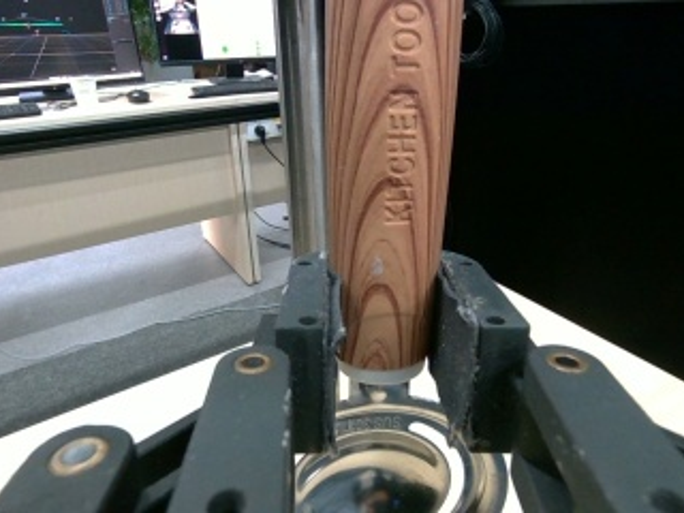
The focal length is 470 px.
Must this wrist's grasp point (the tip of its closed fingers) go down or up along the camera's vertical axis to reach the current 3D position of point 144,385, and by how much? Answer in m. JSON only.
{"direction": "down", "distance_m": 0.134}

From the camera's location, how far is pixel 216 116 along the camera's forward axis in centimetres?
111.4

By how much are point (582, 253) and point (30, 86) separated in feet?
6.367

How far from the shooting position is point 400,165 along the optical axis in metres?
0.085

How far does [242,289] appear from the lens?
194.2cm

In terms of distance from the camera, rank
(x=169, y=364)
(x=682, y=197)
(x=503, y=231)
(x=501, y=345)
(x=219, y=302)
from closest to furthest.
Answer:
1. (x=501, y=345)
2. (x=682, y=197)
3. (x=503, y=231)
4. (x=169, y=364)
5. (x=219, y=302)

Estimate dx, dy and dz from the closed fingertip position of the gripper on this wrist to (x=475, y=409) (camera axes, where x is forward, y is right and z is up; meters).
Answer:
(-0.034, 0.013, -0.019)

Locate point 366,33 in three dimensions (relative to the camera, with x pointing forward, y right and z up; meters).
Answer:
(0.079, 0.004, 0.038)

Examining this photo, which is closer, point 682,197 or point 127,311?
point 682,197

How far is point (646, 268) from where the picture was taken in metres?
0.936

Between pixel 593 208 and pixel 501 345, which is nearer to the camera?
pixel 501 345

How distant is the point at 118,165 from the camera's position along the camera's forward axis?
150.7 cm

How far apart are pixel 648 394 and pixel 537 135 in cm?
71.7

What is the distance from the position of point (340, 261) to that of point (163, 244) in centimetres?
239.8

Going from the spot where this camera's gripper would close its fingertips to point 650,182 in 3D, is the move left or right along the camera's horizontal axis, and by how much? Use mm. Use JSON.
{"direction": "right", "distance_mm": 589}

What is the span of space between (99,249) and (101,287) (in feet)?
1.268

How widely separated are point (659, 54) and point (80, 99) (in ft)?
5.288

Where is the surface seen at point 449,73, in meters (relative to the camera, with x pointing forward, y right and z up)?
(0.083, 0.019, 0.033)

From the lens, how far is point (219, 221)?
2.068m

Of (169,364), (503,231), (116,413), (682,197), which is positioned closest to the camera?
(116,413)

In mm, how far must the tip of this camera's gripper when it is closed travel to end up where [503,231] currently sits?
1159

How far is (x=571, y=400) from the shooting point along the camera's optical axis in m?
0.062

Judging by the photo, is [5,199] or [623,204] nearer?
[623,204]

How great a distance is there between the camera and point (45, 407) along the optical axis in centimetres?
137.3

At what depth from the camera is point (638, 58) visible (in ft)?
2.781

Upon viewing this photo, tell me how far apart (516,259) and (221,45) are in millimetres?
1584

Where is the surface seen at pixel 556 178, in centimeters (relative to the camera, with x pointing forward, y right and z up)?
(104.6, 48.7, 17.7)
